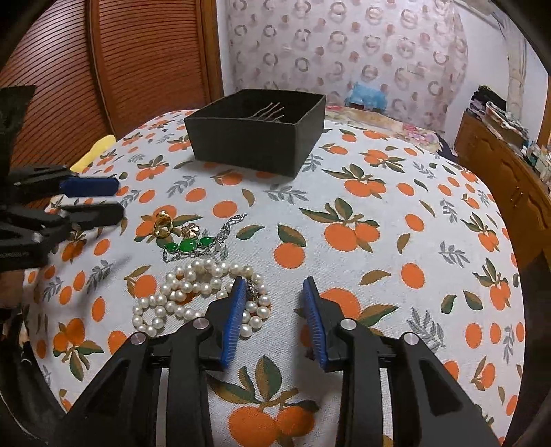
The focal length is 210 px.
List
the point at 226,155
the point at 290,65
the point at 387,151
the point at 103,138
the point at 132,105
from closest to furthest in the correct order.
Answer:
the point at 226,155 → the point at 387,151 → the point at 103,138 → the point at 132,105 → the point at 290,65

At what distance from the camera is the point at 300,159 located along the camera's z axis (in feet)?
0.657

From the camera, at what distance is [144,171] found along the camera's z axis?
23.3 cm

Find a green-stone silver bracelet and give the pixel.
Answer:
(188, 246)

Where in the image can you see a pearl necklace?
[180, 296]

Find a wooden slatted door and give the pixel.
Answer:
[103, 69]

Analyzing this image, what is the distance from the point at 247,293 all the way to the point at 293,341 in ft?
0.131

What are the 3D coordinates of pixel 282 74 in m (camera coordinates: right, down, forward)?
(0.079, -1.557, 1.666)

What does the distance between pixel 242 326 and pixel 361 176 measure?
0.181 m

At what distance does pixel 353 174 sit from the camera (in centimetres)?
20.5

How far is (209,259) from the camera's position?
13.7 cm

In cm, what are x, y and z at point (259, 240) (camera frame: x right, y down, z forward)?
(-1.1, 0.6, 15.6)

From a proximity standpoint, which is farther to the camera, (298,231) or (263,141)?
(263,141)

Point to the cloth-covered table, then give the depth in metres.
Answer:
[396, 275], 0.131 metres

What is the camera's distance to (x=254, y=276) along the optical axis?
133 millimetres

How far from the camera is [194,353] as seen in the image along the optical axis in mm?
61

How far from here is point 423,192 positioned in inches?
7.39

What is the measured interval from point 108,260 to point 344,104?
2165mm

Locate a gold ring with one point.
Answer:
(163, 224)

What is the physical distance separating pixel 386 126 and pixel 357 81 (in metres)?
0.896

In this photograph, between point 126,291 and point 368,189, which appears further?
point 368,189

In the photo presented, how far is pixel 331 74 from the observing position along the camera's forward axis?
151.9 cm
